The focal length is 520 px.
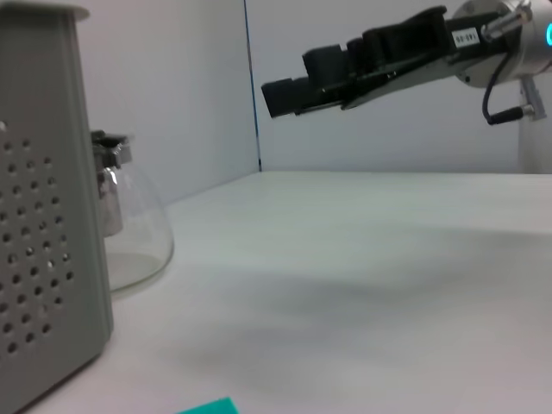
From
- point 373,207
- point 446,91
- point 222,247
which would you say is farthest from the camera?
point 446,91

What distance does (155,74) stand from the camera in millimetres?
666

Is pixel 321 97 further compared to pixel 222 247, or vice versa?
pixel 222 247

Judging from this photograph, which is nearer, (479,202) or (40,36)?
(40,36)

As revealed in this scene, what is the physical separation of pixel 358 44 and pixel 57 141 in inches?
6.35

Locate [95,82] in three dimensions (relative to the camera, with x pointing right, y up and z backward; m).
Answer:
(-0.194, 0.142, -0.587)

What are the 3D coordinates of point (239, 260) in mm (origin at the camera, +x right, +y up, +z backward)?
(-28, -45, -466)

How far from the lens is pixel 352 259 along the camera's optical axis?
44.4 cm

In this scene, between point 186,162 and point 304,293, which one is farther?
point 186,162

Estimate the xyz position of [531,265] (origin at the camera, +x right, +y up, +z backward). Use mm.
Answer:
(195, -41, -396)

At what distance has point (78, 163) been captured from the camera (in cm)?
27.8

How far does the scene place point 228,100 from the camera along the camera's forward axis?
0.80 m

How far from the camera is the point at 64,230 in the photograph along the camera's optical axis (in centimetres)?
27.3

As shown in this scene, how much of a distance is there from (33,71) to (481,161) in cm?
61.1

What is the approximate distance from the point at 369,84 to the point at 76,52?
0.17m

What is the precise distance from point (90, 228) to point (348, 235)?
277 millimetres

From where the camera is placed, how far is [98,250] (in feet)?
0.98

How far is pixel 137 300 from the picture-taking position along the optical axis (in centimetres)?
39.9

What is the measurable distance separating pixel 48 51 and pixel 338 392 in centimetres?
21.9

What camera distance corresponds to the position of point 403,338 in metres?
0.31

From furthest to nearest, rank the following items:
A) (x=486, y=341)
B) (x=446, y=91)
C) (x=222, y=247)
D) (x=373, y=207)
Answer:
(x=446, y=91) > (x=373, y=207) > (x=222, y=247) > (x=486, y=341)

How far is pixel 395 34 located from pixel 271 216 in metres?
0.35

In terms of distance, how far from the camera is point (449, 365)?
0.28m
